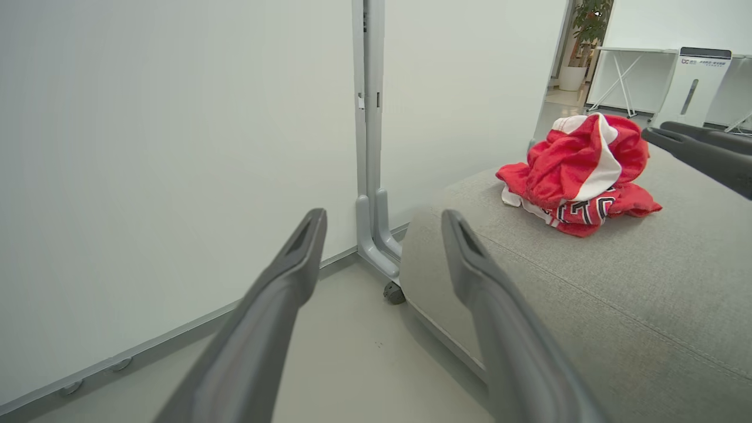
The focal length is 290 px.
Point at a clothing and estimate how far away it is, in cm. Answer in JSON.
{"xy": [578, 173], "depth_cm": 39.2}
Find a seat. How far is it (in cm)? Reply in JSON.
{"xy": [616, 294], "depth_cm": 33.0}
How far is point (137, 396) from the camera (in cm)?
50.8
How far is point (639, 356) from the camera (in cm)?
29.6
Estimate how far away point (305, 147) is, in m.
0.603
